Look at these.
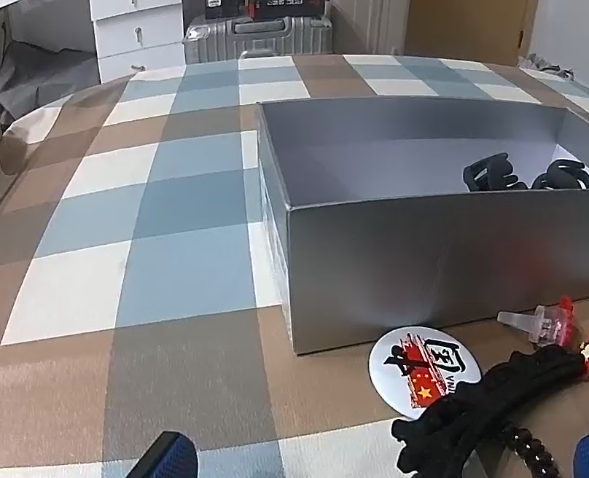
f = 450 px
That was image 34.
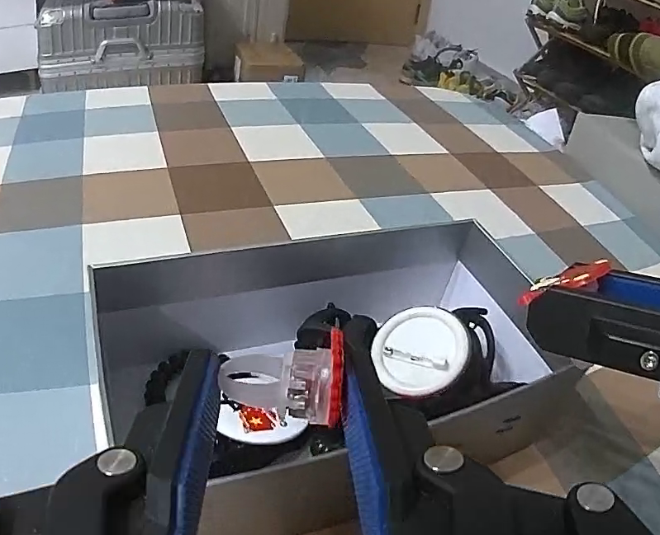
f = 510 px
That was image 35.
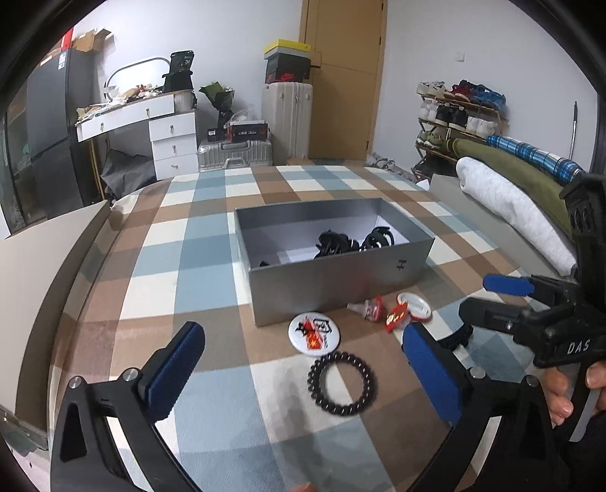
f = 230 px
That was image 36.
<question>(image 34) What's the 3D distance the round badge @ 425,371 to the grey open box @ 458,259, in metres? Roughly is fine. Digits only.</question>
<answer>0.04</answer>
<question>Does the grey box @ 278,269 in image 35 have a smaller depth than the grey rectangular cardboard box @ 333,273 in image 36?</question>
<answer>No.</answer>
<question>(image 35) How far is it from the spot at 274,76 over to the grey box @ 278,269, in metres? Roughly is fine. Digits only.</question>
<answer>1.30</answer>
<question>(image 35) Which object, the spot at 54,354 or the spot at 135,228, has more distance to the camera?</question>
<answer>spot at 135,228</answer>
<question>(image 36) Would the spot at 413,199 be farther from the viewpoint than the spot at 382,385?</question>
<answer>Yes.</answer>
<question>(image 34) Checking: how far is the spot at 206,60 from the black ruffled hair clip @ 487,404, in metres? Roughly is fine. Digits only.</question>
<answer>1.41</answer>
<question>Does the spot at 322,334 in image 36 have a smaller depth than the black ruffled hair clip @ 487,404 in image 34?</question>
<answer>No.</answer>
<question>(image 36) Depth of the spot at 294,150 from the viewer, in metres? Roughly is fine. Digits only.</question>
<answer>1.58</answer>
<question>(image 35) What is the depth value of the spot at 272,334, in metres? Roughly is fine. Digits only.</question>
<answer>0.23</answer>
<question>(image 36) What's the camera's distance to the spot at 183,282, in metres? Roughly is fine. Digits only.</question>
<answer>0.22</answer>
